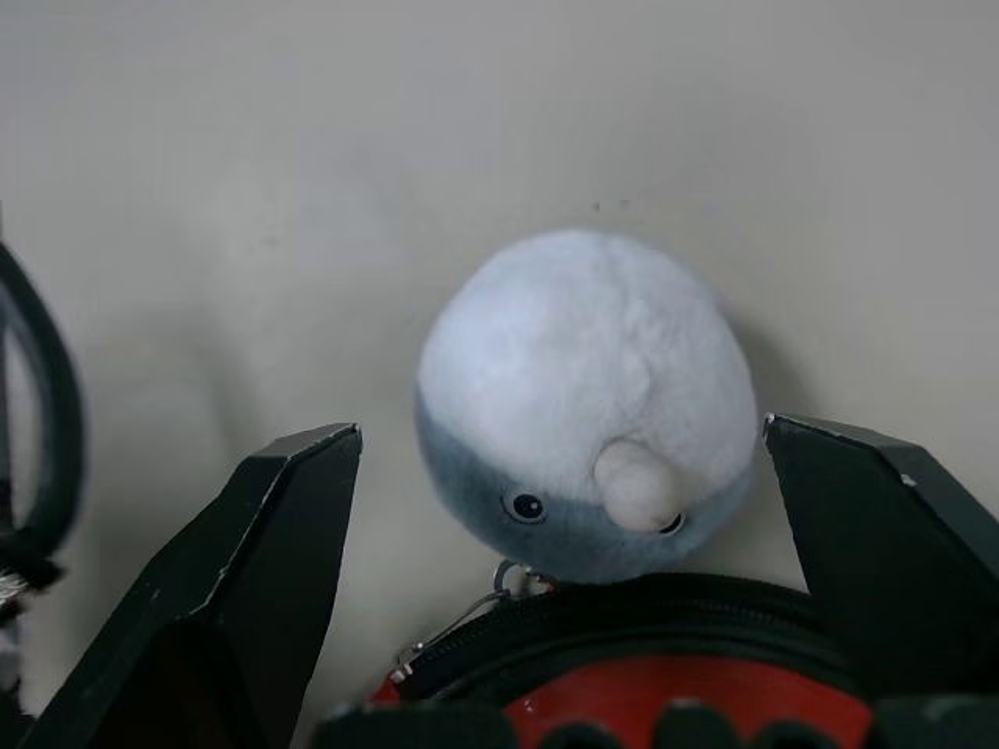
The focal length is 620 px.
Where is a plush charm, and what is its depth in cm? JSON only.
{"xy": [587, 397], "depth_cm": 11.8}
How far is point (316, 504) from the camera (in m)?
0.083
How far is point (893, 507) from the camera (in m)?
0.073
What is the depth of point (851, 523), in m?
0.081
